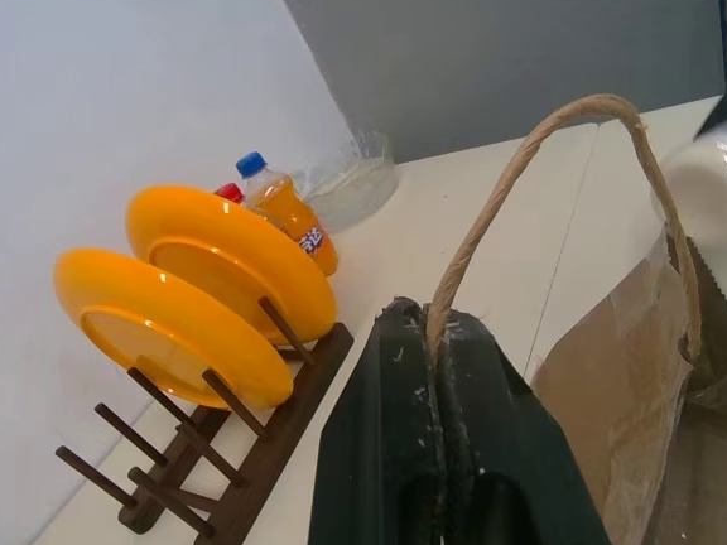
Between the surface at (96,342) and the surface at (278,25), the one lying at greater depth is the surface at (278,25).
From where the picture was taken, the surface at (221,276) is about 400 millimetres away.
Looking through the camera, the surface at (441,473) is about 59 millimetres away.
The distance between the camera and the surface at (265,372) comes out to 356 millimetres.
